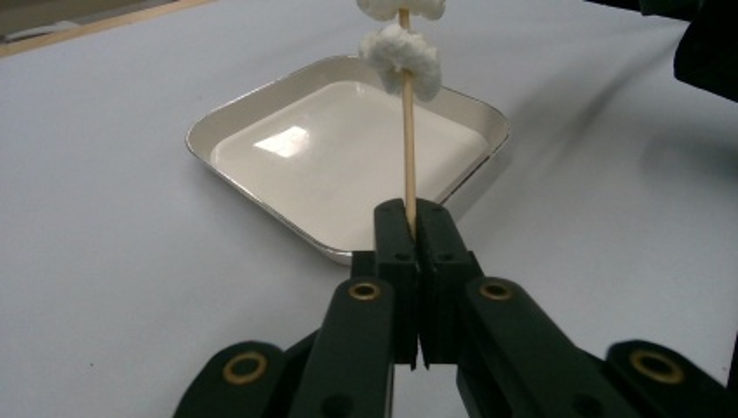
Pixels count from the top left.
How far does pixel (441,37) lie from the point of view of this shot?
I'd estimate 0.363m.
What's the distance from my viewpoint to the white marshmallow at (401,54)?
I'd say 0.125m.
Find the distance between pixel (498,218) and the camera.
Depth: 0.199m.
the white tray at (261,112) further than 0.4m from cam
no
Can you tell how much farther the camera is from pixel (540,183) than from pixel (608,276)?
by 0.044m
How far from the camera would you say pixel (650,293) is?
Estimated at 0.167m.
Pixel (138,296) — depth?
Depth: 0.163m.
